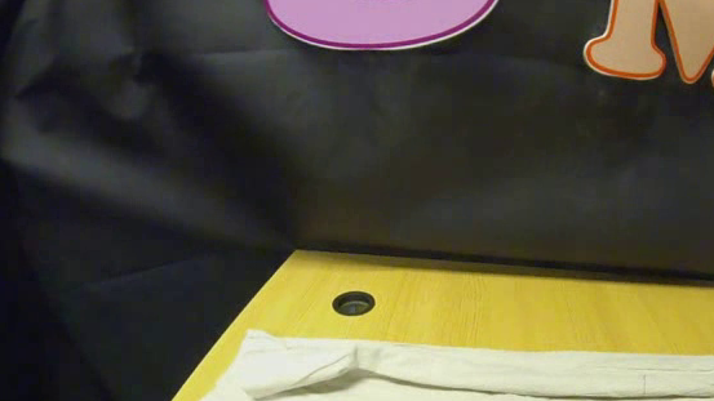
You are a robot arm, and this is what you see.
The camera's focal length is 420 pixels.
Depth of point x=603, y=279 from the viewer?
roughly 54.6 centimetres
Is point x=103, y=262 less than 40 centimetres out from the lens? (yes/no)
no
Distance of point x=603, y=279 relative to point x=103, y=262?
roughly 82.1 centimetres
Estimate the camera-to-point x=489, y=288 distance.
roughly 54.9 centimetres
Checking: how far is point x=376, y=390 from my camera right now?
roughly 36.7 centimetres
